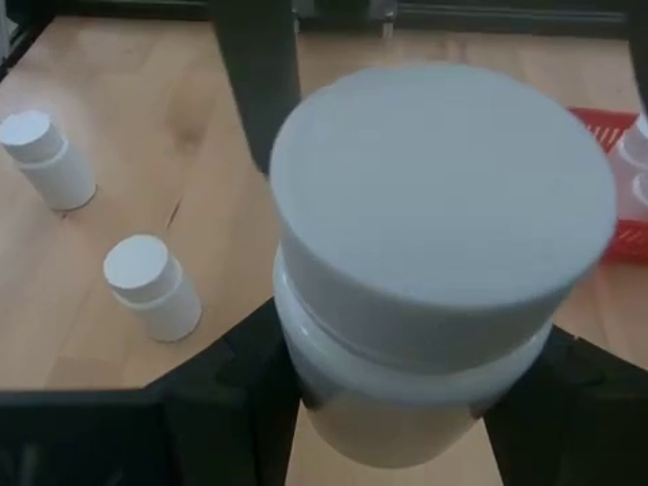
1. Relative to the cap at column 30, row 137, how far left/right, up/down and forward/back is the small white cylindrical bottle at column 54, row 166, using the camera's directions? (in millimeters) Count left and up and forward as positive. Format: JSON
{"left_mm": -5, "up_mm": -17, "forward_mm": 20}
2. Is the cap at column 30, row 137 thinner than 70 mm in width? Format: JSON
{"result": true}
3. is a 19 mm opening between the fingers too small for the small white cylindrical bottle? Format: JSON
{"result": true}
